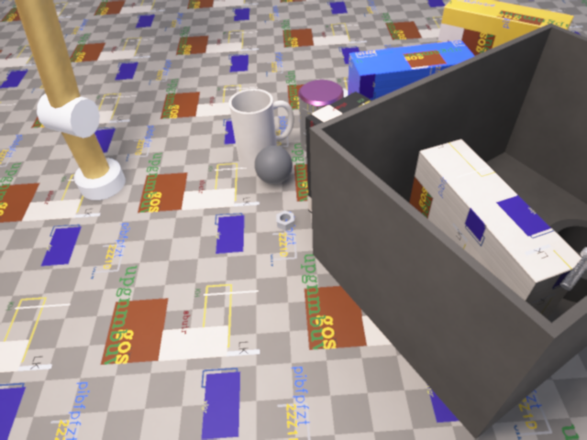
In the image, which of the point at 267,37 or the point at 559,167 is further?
the point at 267,37

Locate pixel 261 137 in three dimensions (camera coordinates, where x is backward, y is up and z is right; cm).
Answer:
(-73.7, 13.2, -5.1)

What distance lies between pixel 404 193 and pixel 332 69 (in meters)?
0.437

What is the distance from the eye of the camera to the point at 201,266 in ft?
2.128

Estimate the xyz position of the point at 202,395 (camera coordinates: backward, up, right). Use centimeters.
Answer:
(-52.4, -20.1, -10.4)

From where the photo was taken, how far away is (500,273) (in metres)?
0.473

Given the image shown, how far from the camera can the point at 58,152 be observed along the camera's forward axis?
840mm

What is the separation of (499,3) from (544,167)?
10.36 inches

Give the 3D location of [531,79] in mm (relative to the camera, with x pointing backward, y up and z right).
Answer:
(-676, 208, 352)

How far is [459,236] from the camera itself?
528 mm

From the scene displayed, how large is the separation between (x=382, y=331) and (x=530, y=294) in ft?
0.594

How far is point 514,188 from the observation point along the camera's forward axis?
72.0cm

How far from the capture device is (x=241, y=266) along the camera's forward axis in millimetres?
645

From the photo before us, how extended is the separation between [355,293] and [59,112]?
0.476 meters

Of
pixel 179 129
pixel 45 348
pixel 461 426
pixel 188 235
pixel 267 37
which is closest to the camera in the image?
pixel 461 426

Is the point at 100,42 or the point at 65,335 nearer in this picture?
the point at 65,335

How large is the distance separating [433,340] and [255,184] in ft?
1.317

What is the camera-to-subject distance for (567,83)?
2.084 feet

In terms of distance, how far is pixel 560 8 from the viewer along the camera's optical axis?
1139 millimetres

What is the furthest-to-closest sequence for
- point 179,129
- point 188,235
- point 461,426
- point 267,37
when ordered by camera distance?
point 267,37, point 179,129, point 188,235, point 461,426

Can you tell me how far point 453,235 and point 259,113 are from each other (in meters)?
0.343

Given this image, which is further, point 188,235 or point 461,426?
point 188,235

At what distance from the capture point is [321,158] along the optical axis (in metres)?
0.499
